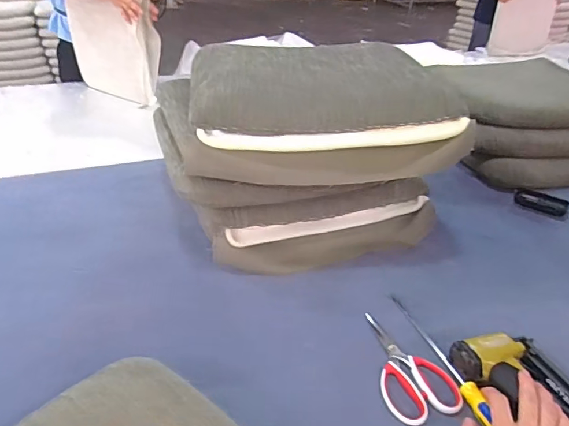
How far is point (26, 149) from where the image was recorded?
4.876ft

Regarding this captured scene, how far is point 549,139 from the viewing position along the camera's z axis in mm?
1079

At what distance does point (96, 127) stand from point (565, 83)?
1465 millimetres

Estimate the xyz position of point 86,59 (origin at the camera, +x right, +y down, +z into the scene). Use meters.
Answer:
(-0.758, -0.587, 1.718)

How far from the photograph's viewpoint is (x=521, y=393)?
22.02 inches

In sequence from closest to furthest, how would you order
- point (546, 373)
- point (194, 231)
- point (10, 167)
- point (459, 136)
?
point (546, 373), point (459, 136), point (194, 231), point (10, 167)

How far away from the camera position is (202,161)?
67.0 centimetres

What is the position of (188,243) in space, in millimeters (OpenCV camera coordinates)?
(-184, 59, 860)

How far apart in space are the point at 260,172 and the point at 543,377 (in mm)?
497

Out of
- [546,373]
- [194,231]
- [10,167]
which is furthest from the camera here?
[10,167]

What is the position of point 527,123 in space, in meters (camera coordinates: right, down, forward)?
(0.569, -0.209, 1.051)

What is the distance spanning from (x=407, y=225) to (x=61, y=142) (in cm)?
123.1

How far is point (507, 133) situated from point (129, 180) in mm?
871

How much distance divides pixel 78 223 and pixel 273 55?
19.96 inches

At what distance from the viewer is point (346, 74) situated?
2.556 ft

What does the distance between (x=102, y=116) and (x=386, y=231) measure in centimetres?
124.9

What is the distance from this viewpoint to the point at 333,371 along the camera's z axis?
2.054ft

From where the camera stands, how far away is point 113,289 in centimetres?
77.7

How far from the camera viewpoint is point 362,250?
2.824 ft

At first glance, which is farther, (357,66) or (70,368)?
(357,66)

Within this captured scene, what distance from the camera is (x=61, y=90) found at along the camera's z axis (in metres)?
1.847

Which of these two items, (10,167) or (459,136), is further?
(10,167)

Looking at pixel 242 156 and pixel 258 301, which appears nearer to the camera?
pixel 242 156
